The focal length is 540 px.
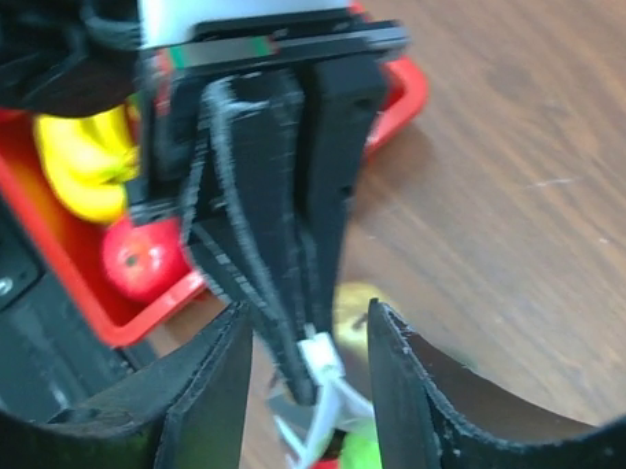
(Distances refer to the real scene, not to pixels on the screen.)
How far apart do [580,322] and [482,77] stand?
0.686ft

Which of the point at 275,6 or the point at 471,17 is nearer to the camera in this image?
the point at 275,6

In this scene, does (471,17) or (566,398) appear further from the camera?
(471,17)

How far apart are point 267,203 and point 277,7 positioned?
0.177ft

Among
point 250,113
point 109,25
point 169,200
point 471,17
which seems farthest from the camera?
point 471,17

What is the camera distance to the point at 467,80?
1.460 ft

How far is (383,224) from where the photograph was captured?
17.25 inches

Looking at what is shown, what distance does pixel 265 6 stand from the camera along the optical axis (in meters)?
0.14

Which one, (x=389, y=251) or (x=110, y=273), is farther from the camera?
(x=389, y=251)

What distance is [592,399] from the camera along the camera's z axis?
39.4 centimetres

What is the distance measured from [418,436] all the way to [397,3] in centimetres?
45.4

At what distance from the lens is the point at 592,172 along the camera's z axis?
0.42 metres

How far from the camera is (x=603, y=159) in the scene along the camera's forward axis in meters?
0.42

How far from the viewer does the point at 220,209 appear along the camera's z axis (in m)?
0.19

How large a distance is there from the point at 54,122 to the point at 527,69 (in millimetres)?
378

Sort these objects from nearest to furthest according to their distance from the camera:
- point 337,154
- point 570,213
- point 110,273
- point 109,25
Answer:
point 337,154 → point 109,25 → point 110,273 → point 570,213

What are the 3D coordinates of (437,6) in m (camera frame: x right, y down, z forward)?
(0.105, -0.194, 0.459)

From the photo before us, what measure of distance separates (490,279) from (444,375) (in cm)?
34.4

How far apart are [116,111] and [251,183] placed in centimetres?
32.5

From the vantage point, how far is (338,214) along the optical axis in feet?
0.58

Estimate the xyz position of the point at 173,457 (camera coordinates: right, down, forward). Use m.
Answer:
(-0.017, 0.028, 0.066)

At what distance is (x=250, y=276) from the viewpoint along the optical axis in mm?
193

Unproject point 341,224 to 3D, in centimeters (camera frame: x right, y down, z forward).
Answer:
(0.9, -0.3, 17.8)
